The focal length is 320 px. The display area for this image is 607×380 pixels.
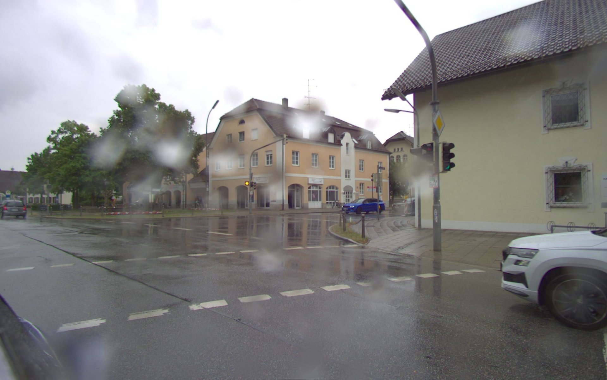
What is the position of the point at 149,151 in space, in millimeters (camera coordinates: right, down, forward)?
(-14821, -3649, 31366)

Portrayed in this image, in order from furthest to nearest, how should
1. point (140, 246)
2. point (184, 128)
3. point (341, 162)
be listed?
1. point (341, 162)
2. point (184, 128)
3. point (140, 246)

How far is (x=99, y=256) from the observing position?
8011mm

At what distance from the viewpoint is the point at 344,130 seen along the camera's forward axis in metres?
45.8

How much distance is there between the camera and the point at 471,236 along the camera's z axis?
12884mm

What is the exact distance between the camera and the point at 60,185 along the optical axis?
4263 cm

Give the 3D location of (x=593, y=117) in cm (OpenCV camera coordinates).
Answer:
(980, -232, 1049)

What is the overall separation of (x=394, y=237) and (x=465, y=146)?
193 inches

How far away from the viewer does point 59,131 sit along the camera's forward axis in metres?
53.6

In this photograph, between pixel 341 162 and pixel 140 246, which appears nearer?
pixel 140 246

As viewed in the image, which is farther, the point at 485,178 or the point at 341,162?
the point at 341,162

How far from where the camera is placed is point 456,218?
13.3 meters

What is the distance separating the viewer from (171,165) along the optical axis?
33.8 m

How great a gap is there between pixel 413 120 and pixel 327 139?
25.3 m

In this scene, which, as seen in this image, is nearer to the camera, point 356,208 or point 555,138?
point 555,138

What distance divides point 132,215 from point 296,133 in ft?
63.2

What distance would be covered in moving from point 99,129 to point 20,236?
25.7 m

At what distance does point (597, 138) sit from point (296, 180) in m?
27.3

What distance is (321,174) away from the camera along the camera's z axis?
126ft

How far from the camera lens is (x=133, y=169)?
31.6m

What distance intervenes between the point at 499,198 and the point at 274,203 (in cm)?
2482

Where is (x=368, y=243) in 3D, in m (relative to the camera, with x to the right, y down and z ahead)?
(2.45, 1.86, 11.02)

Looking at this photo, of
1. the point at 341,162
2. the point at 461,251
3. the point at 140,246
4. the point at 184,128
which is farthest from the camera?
the point at 341,162
